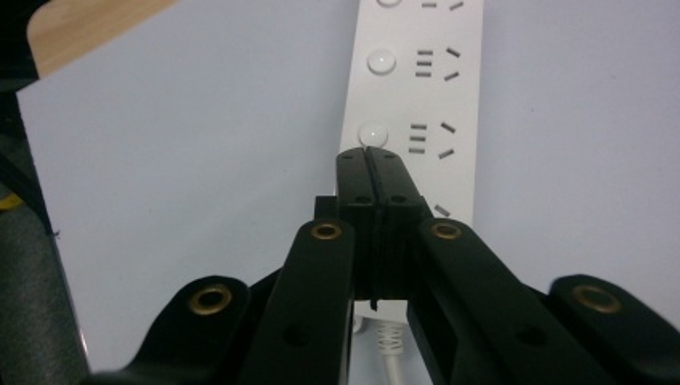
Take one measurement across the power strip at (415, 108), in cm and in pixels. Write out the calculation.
True span ≈ 6.8 cm
Opposite edges: (347, 105), (477, 112)
Apparent span = sqrt((477 - 347)^2 + (112 - 105)^2) = 130 px
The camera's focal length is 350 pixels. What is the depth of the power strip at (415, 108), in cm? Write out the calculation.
Depth = focal length * true span / apparent span = 350 * 6.8 / 130 = 18.3 cm
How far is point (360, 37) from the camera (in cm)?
20.1
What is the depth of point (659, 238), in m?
0.177
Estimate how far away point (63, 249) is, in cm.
23.6
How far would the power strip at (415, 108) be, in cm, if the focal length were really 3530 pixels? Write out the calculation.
Depth = focal length * true span / apparent span = 3530 * 6.8 / 130 = 184.6 cm
